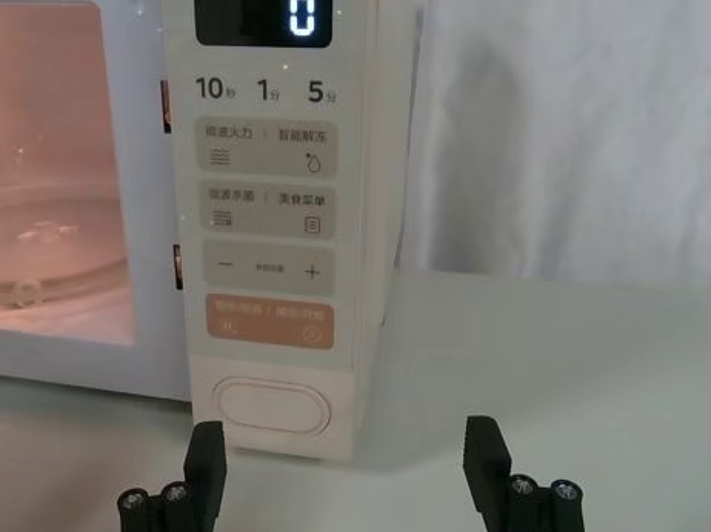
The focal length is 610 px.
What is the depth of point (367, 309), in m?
0.287
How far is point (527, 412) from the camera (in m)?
0.356
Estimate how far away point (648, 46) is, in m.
0.512
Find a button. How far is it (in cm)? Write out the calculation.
Location: (250, 402)
Edge pixels: (215, 398), (329, 413)
Apparent size = √((329 − 215)² + (413 − 398)²) = 115 px
Physical size ≈ 5.6 cm
Distance = focal length × physical size ÷ apparent size = 610 × 5.6 ÷ 115 = 29.7 cm
